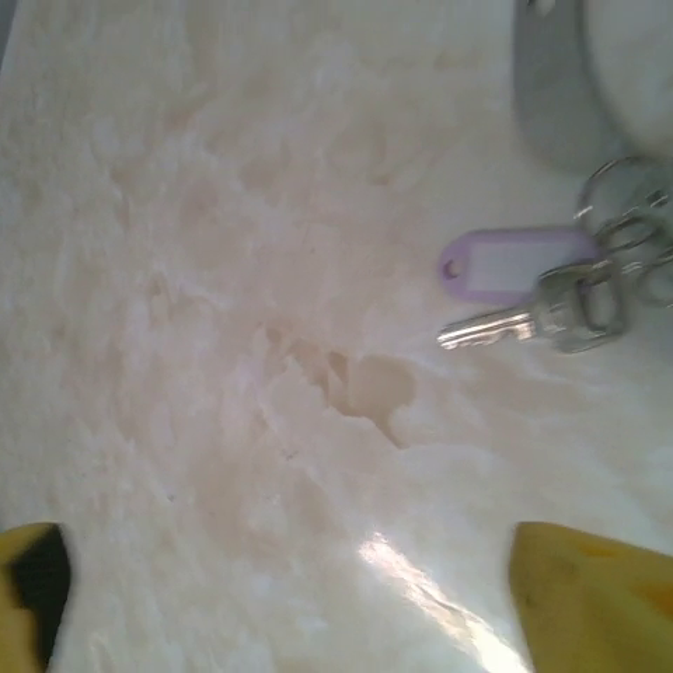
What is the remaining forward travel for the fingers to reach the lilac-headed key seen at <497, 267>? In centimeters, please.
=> 9.6 cm
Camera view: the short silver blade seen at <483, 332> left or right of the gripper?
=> right
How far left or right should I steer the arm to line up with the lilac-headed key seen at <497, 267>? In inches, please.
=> 2.6 in right
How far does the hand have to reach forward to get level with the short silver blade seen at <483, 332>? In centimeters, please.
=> 8.7 cm
